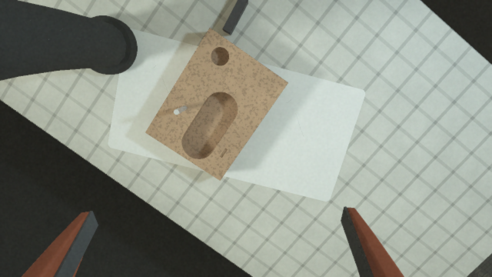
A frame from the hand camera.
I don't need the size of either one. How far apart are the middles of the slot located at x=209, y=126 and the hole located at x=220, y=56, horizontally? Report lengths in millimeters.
108 mm

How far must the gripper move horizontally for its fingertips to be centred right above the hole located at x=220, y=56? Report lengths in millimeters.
90 mm

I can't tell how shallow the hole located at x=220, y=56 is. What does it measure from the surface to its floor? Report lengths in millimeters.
19 mm

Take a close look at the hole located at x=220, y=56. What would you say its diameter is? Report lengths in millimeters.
27 mm

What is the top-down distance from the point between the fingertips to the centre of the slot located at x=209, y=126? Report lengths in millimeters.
57 mm

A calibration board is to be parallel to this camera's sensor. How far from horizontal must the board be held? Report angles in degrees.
12 deg

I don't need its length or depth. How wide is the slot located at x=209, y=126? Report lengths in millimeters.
53 mm

